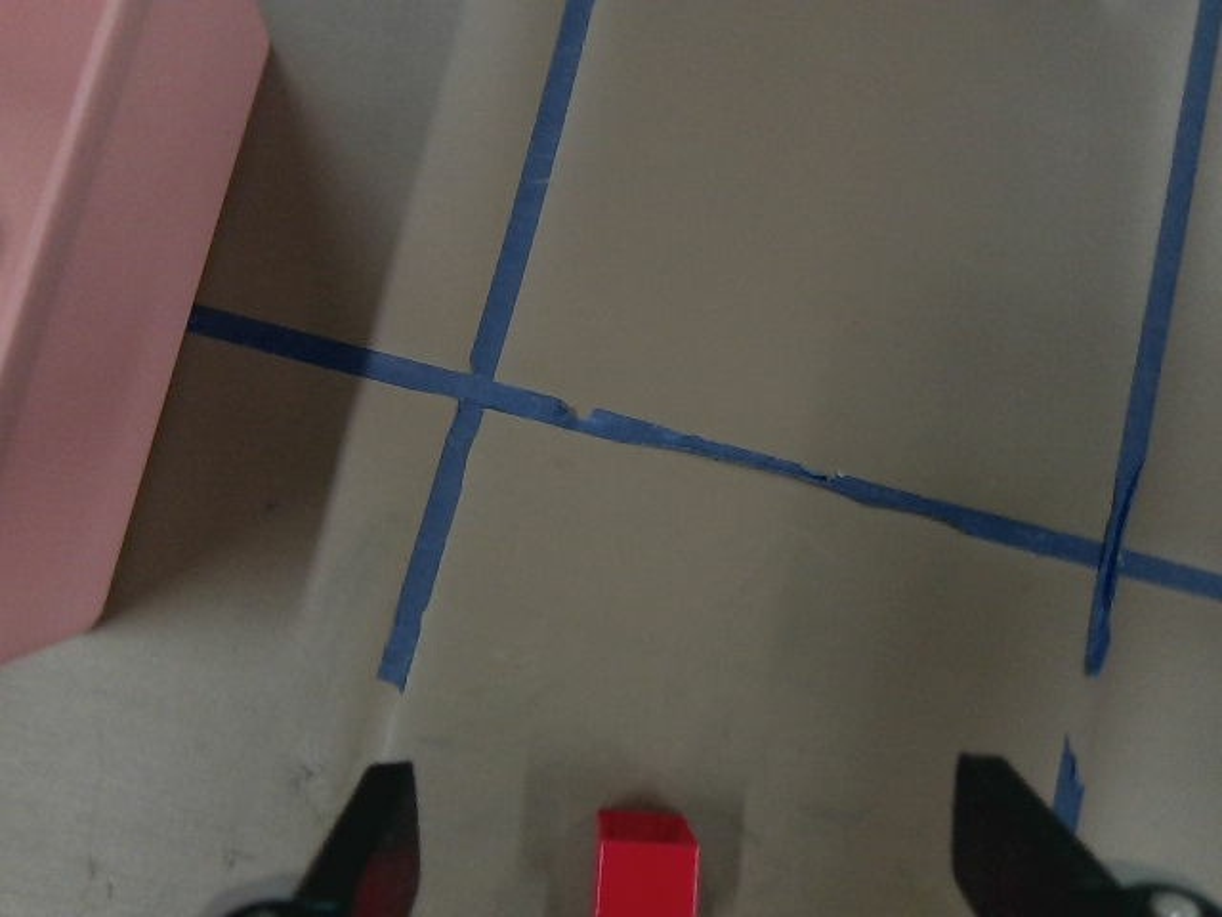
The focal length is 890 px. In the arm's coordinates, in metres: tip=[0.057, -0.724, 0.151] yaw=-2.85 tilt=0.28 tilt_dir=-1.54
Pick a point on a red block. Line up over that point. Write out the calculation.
Red block: at (646, 849)
Spot straight below the gripper: (622, 695)
Offset right in the image ≈ 0.004 m
Offset up in the image ≈ -0.043 m
Image right, in the arm's axes = (cos(yaw), sin(yaw)) = (cos(-2.85), sin(-2.85)) = (-0.958, -0.287)
Image up, in the arm's axes = (-sin(yaw), cos(yaw)) = (0.287, -0.958)
Move = offset right * image right + offset up * image up = 0.004 * (-0.958, -0.287) + (-0.043) * (0.287, -0.958) = (-0.016, 0.040) m
Goal = tip + move = (0.057, -0.724) + (-0.016, 0.040) = (0.041, -0.684) m
Length of the move = sqrt((-0.016)^2 + 0.040^2) = 0.043 m
Lined up before the move (within 0.02 m)? 0.043 >= 0.02, so no
